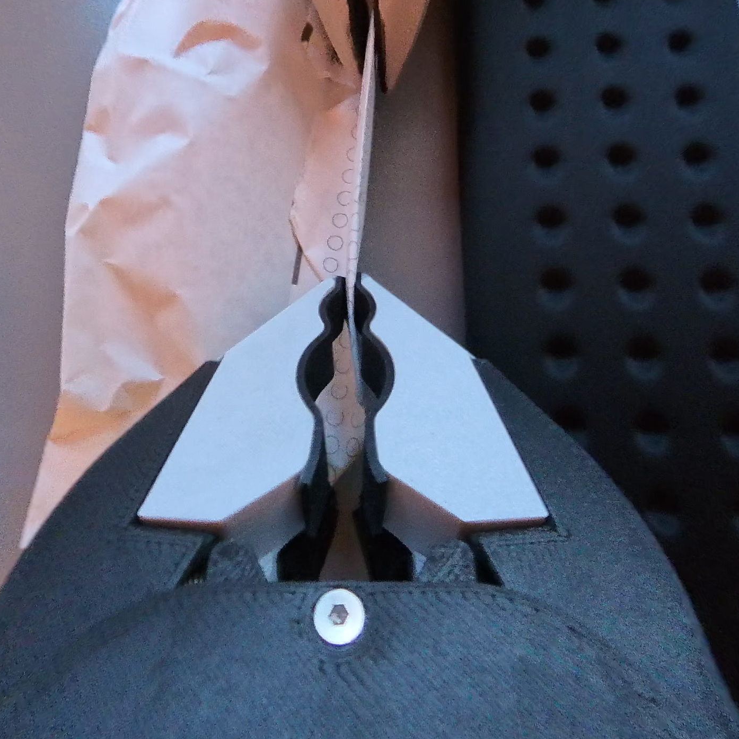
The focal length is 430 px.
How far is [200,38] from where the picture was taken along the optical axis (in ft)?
0.447

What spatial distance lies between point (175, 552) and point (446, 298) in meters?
0.122

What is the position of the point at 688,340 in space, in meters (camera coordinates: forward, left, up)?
(0.133, -0.096, 0.010)

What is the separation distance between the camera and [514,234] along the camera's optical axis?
0.137 metres

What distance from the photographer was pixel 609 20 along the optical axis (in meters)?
0.140

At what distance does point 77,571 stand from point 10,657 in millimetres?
10

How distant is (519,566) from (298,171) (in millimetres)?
141

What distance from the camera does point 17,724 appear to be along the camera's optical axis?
0.150 ft

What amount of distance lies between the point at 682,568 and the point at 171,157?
19.6cm

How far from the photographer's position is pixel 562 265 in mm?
136

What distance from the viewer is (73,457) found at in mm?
134

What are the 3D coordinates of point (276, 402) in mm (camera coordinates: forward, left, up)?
(86, 19, -6)

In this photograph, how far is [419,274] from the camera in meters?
0.158

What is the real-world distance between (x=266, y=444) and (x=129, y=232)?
0.097 metres

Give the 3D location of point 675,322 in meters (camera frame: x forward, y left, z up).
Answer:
(0.133, -0.093, 0.016)

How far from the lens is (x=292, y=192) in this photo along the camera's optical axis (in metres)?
0.149

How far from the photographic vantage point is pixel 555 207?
0.137 metres

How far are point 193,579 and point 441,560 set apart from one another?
0.113ft
